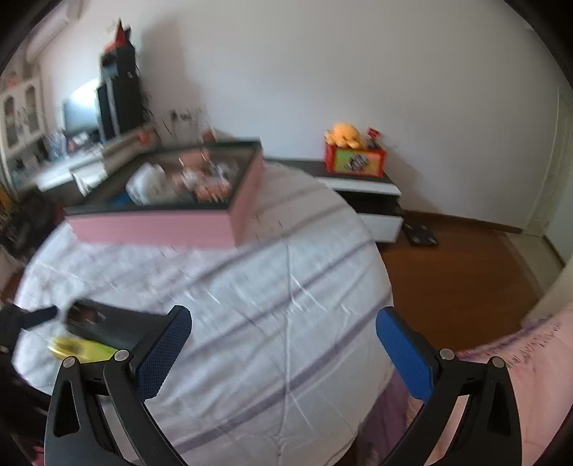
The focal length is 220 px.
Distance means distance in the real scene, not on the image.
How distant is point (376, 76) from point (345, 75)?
7.38 inches

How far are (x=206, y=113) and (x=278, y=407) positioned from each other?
1.41 meters

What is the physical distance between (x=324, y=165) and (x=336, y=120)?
0.967 ft

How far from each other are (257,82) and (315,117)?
393mm

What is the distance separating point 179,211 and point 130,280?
0.309 ft

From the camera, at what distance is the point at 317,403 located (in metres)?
0.12

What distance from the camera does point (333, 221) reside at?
0.27 m

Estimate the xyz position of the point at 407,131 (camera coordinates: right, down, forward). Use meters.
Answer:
(0.801, -0.728, 1.106)

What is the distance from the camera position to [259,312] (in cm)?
17.2

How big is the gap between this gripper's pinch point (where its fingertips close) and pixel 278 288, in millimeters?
62

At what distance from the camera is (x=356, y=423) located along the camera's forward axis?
0.10 metres

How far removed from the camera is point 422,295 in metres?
1.00

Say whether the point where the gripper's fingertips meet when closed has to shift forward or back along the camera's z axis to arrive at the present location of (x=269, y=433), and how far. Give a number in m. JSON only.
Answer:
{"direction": "back", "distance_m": 0.029}

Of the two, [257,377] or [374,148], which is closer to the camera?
[257,377]

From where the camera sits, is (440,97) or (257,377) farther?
(440,97)

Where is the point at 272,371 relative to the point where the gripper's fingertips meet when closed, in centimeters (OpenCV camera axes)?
(-0.8, 5.0, 0.5)

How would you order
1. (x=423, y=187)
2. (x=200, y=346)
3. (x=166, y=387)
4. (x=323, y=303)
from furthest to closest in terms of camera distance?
(x=423, y=187) → (x=323, y=303) → (x=200, y=346) → (x=166, y=387)

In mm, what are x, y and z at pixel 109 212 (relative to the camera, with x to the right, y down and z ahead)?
(-208, -40, 204)

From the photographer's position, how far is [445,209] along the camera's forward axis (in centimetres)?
144.8

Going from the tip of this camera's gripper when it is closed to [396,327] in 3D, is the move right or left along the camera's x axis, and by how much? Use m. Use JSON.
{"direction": "right", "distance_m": 0.049}

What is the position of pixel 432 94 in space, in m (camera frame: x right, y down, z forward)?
(0.956, -0.958, 0.903)

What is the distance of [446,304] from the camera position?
945mm

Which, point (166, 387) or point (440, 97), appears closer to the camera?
point (166, 387)

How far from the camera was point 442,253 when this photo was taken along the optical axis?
1238 mm

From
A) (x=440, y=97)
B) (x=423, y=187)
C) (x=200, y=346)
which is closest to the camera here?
(x=200, y=346)

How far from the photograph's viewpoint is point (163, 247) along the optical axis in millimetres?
233

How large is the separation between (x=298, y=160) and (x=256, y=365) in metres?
1.29
